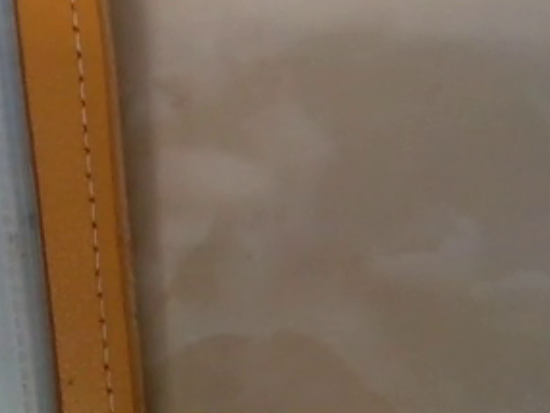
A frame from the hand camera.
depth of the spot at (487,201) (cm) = 9.0
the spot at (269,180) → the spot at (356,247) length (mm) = 13
